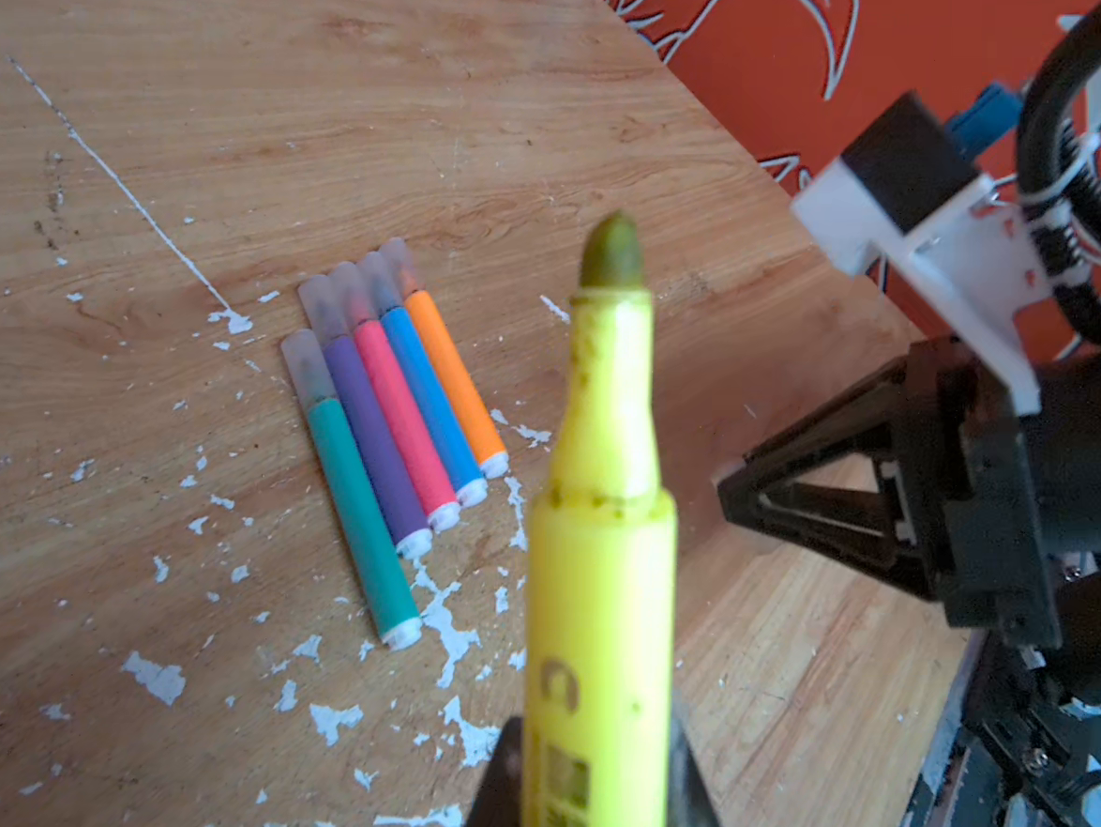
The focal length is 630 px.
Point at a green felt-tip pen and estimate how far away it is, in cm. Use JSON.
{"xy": [358, 510], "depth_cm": 24.4}
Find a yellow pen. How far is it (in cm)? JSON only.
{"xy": [602, 513], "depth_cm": 5.8}
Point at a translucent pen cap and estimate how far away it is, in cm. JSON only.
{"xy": [314, 389], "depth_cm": 26.7}
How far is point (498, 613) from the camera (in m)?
0.26
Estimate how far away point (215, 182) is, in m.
0.32
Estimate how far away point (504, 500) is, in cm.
29.1
